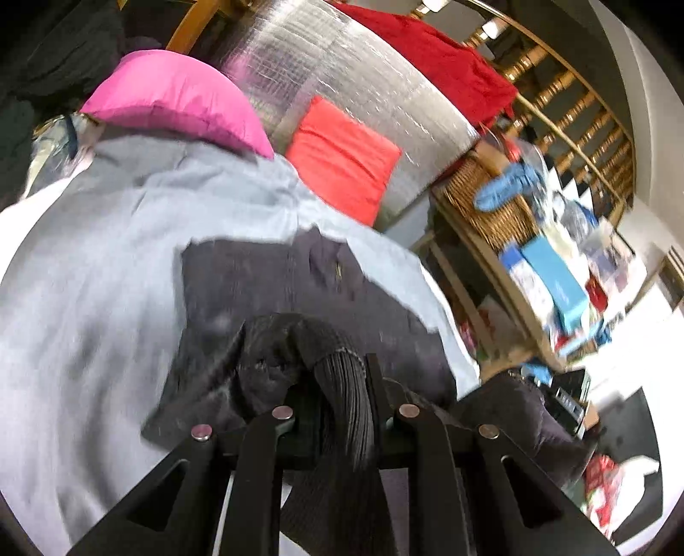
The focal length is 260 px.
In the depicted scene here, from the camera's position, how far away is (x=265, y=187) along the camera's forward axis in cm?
51.3

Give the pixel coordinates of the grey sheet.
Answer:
(86, 265)

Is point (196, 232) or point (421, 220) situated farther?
point (421, 220)

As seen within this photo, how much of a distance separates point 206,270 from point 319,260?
228 mm

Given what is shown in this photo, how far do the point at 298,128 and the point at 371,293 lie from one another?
61.6 cm

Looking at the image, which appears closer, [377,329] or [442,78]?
[377,329]

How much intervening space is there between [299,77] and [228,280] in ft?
2.611

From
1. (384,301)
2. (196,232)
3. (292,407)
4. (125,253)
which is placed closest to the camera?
(292,407)

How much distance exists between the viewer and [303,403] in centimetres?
8.8

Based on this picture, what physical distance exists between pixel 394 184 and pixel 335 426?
3.616ft

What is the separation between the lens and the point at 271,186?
0.532 m

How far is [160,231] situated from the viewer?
31.3cm

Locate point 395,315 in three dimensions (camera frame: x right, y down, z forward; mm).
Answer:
(110, 45, 521)

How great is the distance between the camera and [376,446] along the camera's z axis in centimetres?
7.0

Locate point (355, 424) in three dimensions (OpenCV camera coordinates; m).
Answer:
(0.005, 0.041, 0.075)

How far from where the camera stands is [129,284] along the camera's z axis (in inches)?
9.34

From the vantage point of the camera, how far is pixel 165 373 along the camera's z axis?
21.8cm

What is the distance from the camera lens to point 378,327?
0.463 m
